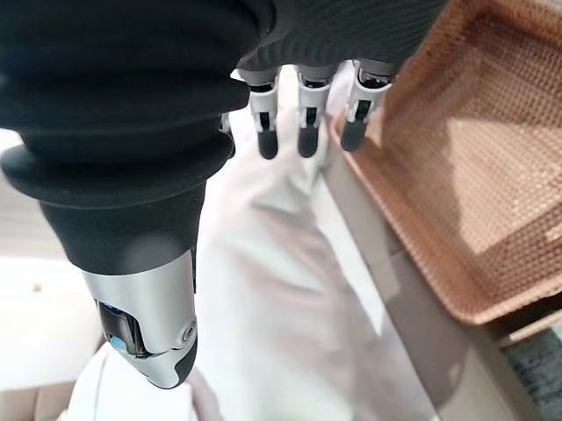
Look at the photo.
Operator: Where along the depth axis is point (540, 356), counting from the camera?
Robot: Roughly 0.341 m.
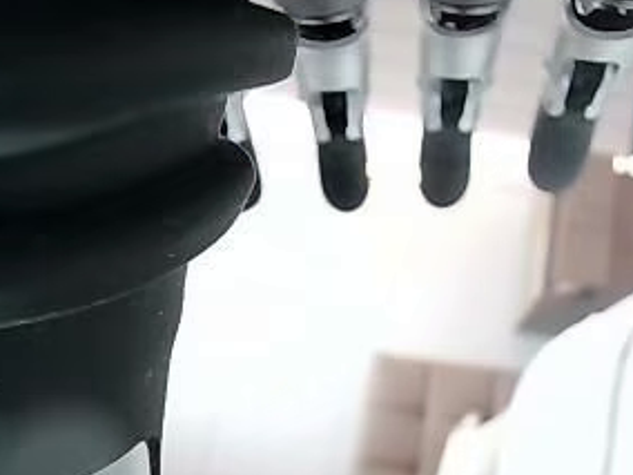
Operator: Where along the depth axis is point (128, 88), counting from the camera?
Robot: Roughly 0.052 m.
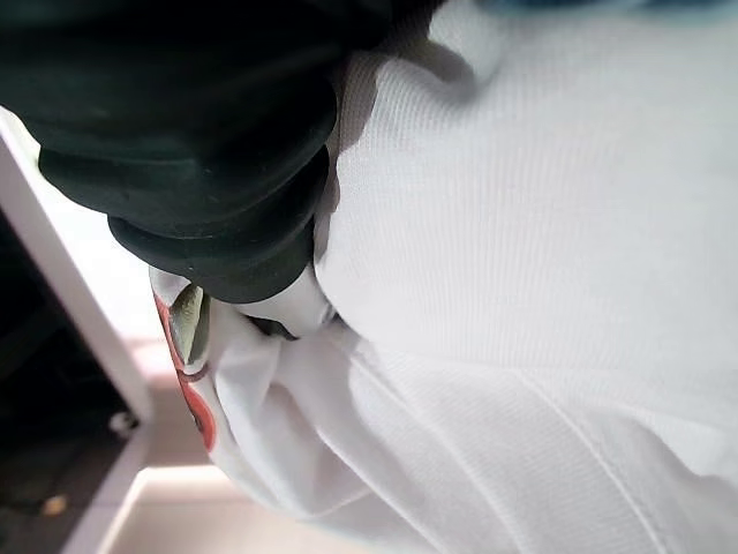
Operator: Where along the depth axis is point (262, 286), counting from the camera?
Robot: Roughly 0.075 m.
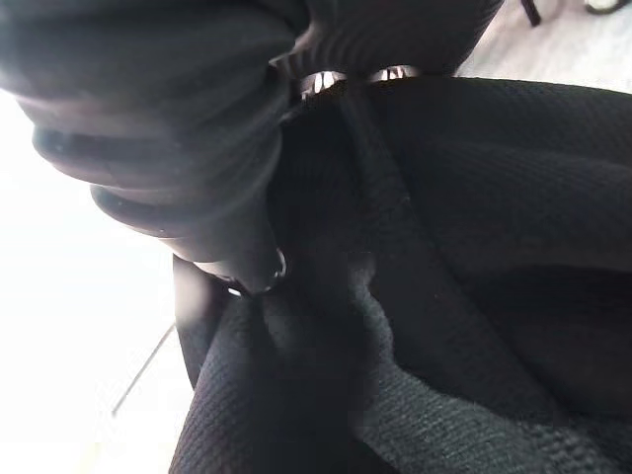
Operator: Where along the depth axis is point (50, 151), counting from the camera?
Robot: Roughly 0.044 m.
